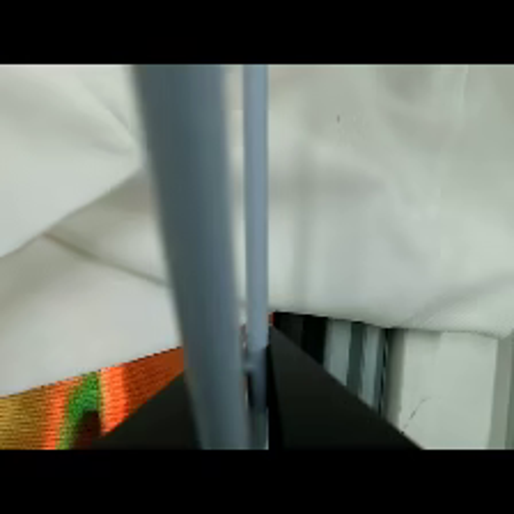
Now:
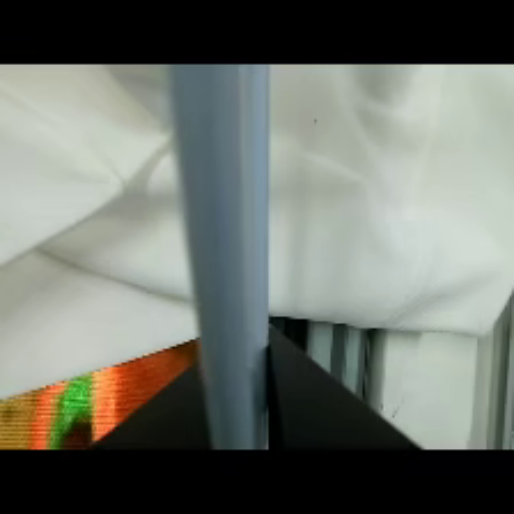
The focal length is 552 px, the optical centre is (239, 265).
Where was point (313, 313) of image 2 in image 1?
[324, 310]
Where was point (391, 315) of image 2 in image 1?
[408, 315]
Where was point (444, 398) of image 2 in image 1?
[463, 399]
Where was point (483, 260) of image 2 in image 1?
[506, 258]
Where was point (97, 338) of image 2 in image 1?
[107, 336]
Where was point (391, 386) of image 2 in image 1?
[408, 386]
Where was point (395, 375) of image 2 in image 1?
[413, 375]
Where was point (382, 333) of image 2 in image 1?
[400, 332]
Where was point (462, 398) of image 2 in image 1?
[482, 399]
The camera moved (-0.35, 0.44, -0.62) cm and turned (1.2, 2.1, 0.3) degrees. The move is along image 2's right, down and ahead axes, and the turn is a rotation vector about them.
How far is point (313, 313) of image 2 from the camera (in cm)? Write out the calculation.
Same point in image 1: (324, 310)
Lens distortion: small
Corrected for the turn = (324, 310) rotated by (-1.2, -2.1, -0.3) degrees = (304, 321)
Parallax in x = 304 - 313 = -9 px, too small to triangulate
Depth by eye: about 26.9 cm
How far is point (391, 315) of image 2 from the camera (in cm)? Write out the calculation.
Same point in image 1: (408, 315)
Lens distortion: small
Corrected for the turn = (408, 315) rotated by (-1.2, -2.1, -0.3) degrees = (387, 325)
Parallax in y = 325 - 315 = 10 px
Pixels from centre = 325 - 265 = 60 px
Depth = (focal length * move down - pixels from centre * move ahead) / parallax = (552 * 0.44 - 60 * (-0.62)) / 10 = (242.88 - (-37.2)) / 10 = 280.08 / 10 = 28.0 cm
